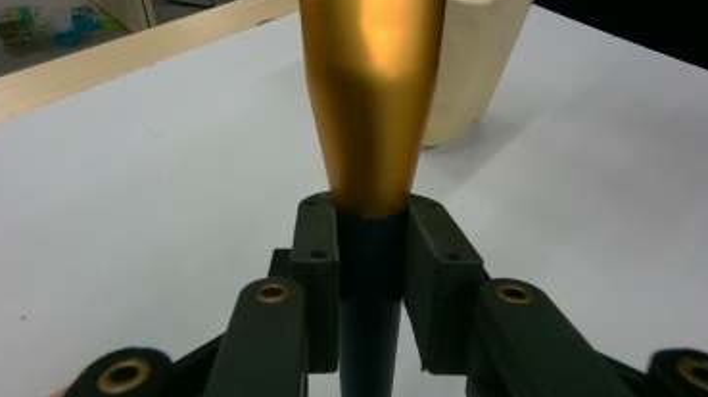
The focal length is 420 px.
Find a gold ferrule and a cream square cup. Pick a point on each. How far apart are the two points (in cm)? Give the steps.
Gold ferrule: at (371, 23), depth ≈ 7.0 cm
Cream square cup: at (465, 93), depth ≈ 26.6 cm
Gap across the image ≈ 8.7 cm
Depth gap = 26.6 - 7.0 = 19.6 cm
Straight-line distance = √(gap across the image² + depth gap²) = √(8.7² + 19.6²) = 21.4 cm
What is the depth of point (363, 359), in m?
0.092
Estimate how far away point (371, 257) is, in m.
0.084
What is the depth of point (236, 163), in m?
0.284
